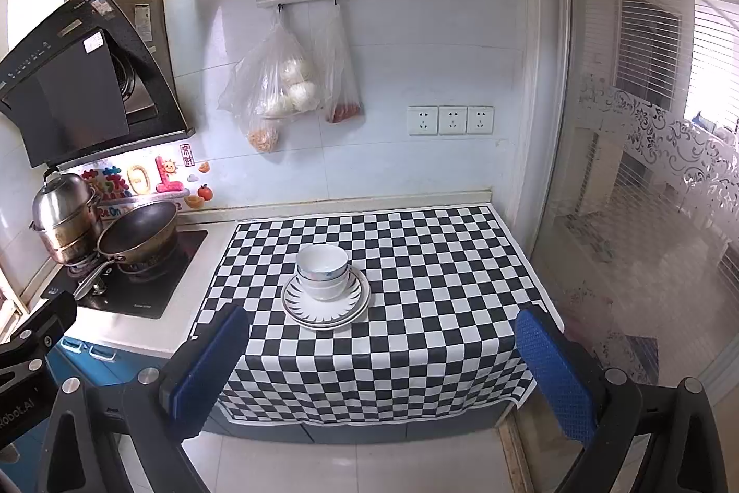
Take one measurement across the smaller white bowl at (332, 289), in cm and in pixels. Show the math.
Physical size ≈ 10.3 cm
Edges: (302, 289), (347, 283)
Size in the image = sqrt((347 - 302)^2 + (289 - 283)^2) = 45 px
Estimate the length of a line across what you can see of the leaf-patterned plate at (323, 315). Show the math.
Physical size ≈ 19.8 cm
Edges: (284, 306), (370, 294)
Size in the image = sqrt((370 - 284)^2 + (306 - 294)^2) = 87 px
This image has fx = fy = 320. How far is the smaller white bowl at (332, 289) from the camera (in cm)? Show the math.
Depth = focal length * physical size / size in the image = 320 * 10.3 / 45 = 73.2 cm
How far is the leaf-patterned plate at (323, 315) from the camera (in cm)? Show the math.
Depth = focal length * physical size / size in the image = 320 * 19.8 / 87 = 72.8 cm
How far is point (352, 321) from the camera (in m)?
0.696
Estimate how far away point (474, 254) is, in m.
0.875
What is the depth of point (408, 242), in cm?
93.3
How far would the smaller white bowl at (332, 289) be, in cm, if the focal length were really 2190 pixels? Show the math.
Depth = focal length * physical size / size in the image = 2190 * 10.3 / 45 = 501.3 cm
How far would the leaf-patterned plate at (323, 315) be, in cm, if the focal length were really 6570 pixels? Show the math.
Depth = focal length * physical size / size in the image = 6570 * 19.8 / 87 = 1495.2 cm
